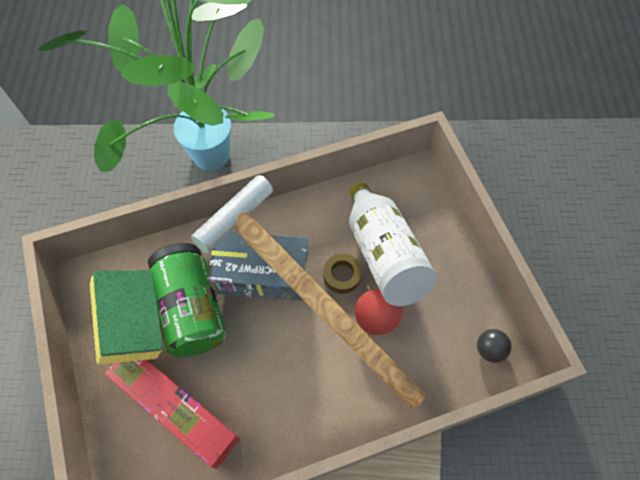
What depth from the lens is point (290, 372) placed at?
2.388 feet

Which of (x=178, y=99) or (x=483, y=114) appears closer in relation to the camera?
(x=178, y=99)

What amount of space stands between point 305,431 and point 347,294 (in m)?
0.188

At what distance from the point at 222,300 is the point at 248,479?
231mm

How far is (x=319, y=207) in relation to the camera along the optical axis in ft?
2.728

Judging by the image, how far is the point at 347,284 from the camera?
759 millimetres

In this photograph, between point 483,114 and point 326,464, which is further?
point 483,114

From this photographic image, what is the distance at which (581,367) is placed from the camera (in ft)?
2.153

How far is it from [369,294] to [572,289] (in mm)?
294

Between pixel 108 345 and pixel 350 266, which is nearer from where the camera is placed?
pixel 108 345

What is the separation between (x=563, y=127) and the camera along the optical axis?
89.7cm

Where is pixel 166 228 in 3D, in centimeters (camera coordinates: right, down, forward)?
(-22.2, -1.7, 81.5)

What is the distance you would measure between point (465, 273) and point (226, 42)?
1443 mm

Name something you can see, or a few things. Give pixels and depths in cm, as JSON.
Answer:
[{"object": "box", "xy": [175, 410], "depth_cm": 67.0}, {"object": "hammer", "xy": [301, 283], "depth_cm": 65.9}]

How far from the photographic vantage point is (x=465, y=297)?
77.0 centimetres

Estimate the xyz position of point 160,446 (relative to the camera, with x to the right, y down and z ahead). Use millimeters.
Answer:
(-195, 253, 690)

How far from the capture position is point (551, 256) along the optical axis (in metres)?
0.801

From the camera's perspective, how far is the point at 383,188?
84.5 centimetres
